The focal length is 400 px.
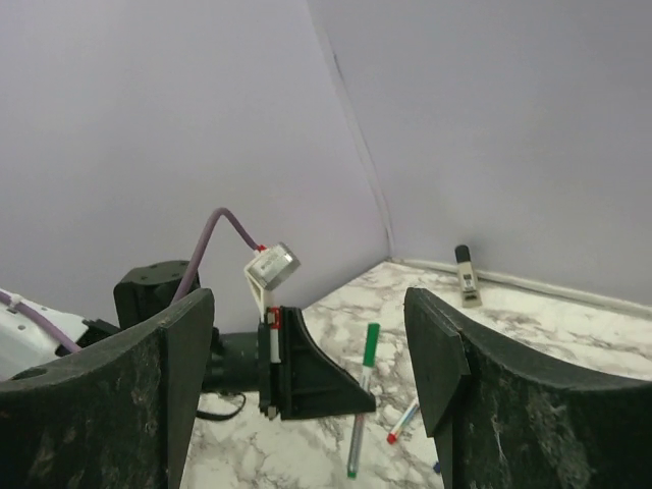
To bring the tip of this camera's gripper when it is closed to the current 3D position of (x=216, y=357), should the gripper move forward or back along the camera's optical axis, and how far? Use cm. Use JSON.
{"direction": "forward", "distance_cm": 21.0}

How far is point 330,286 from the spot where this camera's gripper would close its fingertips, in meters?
0.803

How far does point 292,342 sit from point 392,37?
625mm

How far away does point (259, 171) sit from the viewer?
81.6cm

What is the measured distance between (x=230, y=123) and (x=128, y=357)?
2.455ft

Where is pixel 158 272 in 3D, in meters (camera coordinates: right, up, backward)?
(-0.150, -0.023, -0.354)

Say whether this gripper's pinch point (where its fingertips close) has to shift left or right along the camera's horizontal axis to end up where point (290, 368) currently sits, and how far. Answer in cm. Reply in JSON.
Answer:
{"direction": "left", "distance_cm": 2.6}

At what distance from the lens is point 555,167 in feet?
1.961

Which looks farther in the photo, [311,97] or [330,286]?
[330,286]

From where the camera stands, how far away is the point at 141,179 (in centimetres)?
69.7

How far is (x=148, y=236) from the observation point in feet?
2.348

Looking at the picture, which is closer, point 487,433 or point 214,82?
point 487,433

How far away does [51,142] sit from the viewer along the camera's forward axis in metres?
0.618

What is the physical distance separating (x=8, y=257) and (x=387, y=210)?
742 millimetres

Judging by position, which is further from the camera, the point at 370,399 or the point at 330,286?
the point at 330,286

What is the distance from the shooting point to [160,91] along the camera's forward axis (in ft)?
2.283

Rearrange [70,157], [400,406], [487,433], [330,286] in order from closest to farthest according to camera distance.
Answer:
1. [487,433]
2. [400,406]
3. [70,157]
4. [330,286]

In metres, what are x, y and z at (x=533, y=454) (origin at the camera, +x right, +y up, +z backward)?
(0.033, -0.033, -0.063)

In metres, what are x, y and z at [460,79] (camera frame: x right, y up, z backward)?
(0.221, 0.277, -0.663)

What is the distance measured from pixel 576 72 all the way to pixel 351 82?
1.550ft

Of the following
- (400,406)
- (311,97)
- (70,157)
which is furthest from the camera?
(311,97)

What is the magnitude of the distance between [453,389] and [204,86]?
0.766 meters

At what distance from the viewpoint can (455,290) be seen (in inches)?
30.11

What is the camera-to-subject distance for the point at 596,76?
1.659 feet

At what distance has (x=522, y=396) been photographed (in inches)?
2.46

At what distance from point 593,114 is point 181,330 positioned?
605 millimetres

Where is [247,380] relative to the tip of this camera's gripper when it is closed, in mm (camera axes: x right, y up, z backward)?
(-66, -102, -209)
